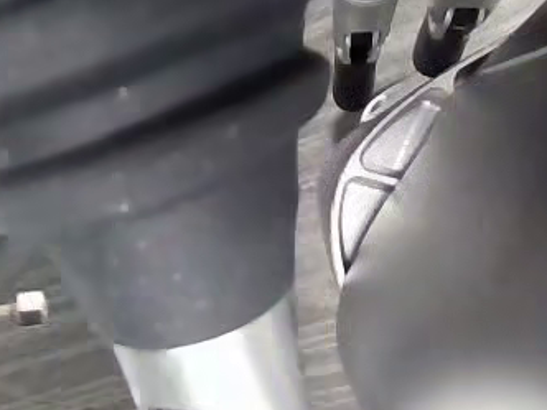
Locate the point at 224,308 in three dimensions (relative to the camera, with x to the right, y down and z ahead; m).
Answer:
(-0.006, 0.014, 0.066)

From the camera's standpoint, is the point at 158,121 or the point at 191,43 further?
the point at 191,43

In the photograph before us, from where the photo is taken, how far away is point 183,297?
0.07 m

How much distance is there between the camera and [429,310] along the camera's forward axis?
0.09 meters

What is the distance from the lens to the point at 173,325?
0.214 ft

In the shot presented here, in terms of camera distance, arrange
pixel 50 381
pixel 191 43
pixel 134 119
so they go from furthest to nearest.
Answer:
pixel 50 381 > pixel 191 43 > pixel 134 119

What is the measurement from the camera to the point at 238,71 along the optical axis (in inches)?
2.79

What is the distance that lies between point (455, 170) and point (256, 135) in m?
0.05

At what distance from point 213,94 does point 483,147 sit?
2.04 inches

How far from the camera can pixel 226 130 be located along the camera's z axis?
6.6cm

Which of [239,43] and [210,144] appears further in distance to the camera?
[239,43]

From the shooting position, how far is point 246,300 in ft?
0.22

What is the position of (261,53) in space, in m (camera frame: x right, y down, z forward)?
(-0.002, -0.022, 0.073)

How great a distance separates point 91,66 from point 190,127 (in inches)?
0.88

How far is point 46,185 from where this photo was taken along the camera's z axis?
0.165 ft

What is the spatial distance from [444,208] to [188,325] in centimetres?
5.4

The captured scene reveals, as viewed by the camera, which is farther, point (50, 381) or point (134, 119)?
point (50, 381)

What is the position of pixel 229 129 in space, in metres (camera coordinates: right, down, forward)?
(-0.006, -0.010, 0.068)

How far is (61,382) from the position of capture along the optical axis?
68.1 cm

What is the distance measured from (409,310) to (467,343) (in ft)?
0.05

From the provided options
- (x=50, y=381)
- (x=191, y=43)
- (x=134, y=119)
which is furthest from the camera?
(x=50, y=381)

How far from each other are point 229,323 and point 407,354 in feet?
0.13

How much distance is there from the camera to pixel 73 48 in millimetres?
59
